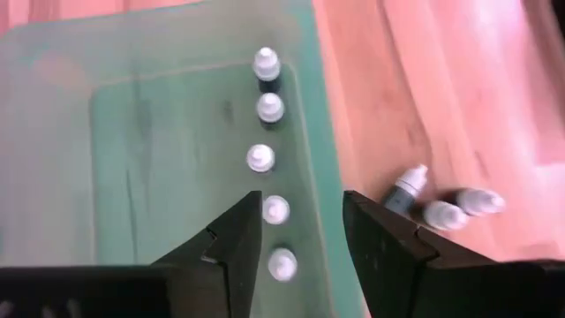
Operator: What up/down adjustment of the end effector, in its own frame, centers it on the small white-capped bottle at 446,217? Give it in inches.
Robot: 1.6 inches down
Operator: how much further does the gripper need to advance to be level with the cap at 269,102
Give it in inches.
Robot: About 3.5 inches
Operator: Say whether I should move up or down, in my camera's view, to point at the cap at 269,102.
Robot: Up
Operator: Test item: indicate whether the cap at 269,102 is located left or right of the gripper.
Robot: Left
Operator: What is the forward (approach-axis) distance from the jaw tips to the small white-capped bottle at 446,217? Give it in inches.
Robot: About 2.2 inches
